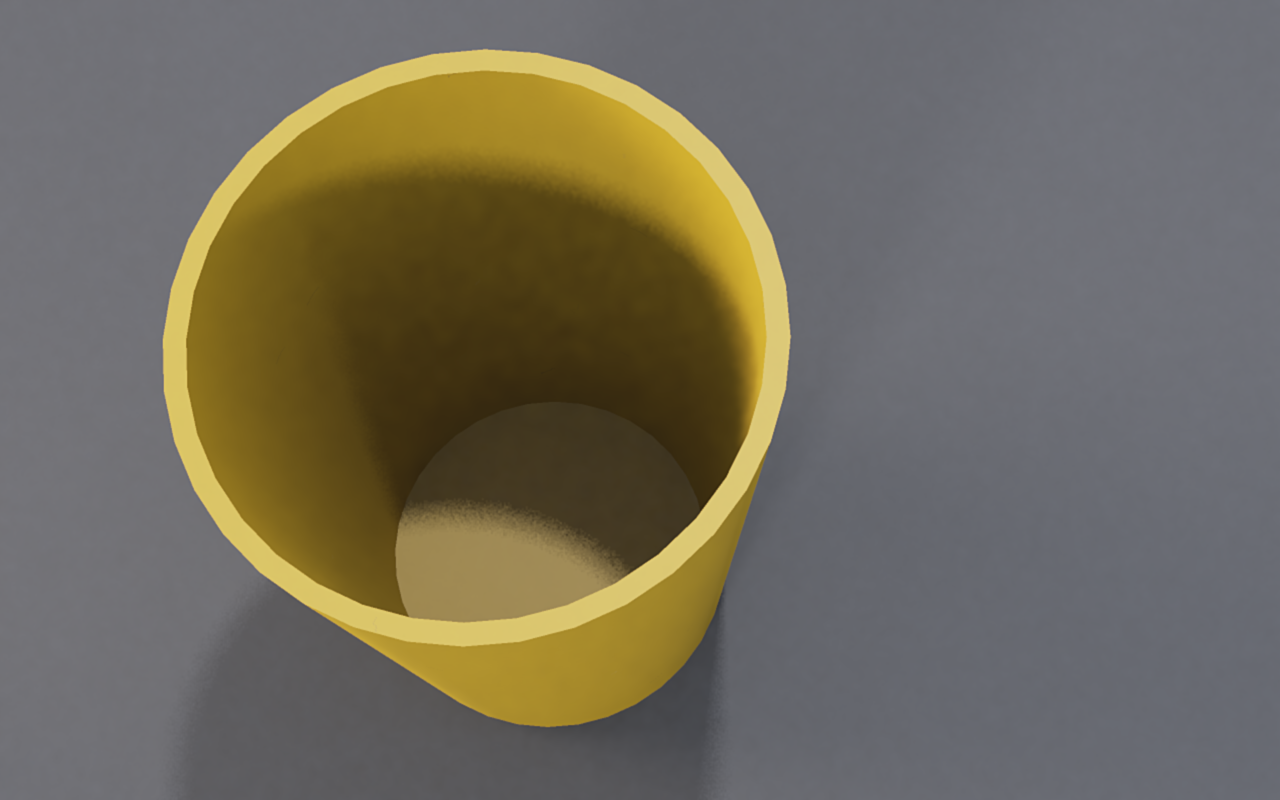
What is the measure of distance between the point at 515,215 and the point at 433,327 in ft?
0.11

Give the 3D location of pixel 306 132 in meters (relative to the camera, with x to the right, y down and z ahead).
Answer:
(-0.044, -0.035, 0.384)

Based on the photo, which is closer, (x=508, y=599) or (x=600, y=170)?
(x=600, y=170)

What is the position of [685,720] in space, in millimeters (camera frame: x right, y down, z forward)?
(7, 51, 466)

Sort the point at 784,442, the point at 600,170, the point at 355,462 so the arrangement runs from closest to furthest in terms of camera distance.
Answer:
the point at 600,170
the point at 355,462
the point at 784,442

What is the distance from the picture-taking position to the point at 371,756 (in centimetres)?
46.8

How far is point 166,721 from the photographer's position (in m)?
0.47

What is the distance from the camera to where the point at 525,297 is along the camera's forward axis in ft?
1.46

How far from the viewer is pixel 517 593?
47.0 centimetres

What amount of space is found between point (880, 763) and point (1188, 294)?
9.4 centimetres

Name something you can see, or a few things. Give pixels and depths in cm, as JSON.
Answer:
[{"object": "cup", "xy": [486, 374], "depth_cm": 46.7}]

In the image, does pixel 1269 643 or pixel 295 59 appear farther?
pixel 295 59

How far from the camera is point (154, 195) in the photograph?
0.50 meters

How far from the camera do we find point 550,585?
0.47m

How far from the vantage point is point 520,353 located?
1.518ft

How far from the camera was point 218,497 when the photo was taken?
36.8 centimetres

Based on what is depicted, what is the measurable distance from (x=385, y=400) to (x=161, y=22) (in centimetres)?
9.9

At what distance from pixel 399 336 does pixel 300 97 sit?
3.11 inches
